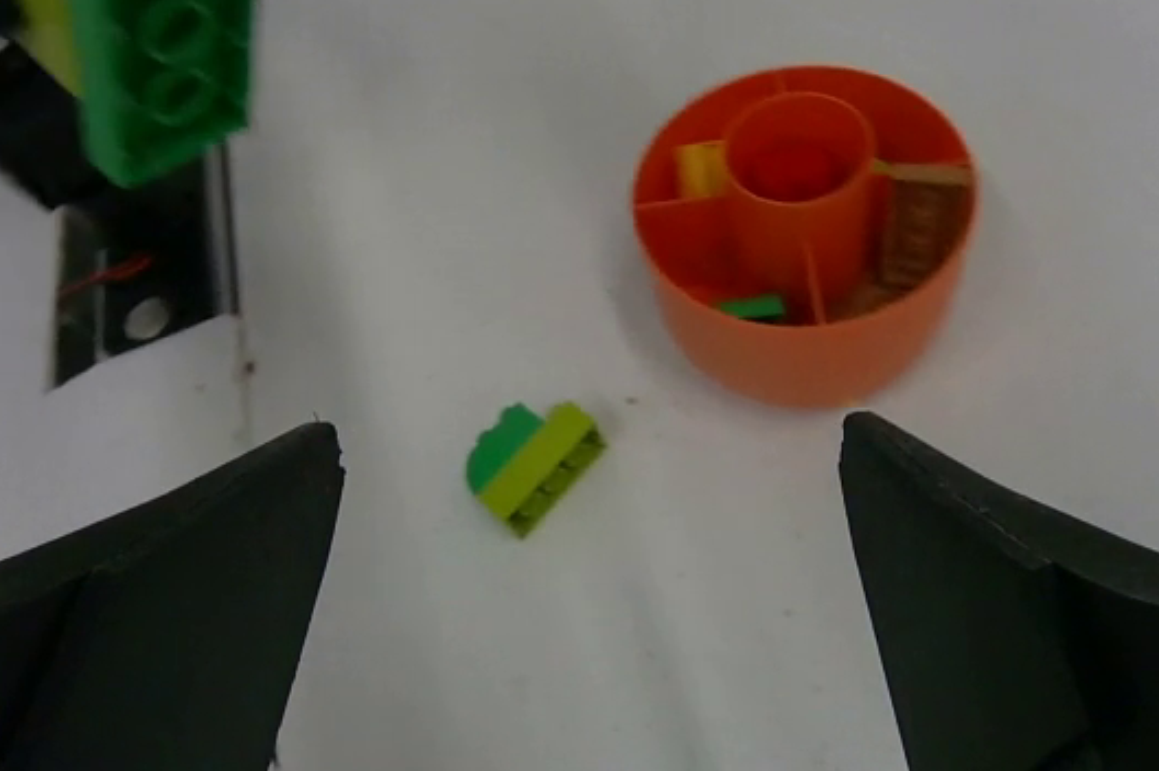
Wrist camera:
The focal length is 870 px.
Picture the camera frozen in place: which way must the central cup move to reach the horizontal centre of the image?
left

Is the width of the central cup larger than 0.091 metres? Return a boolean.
false

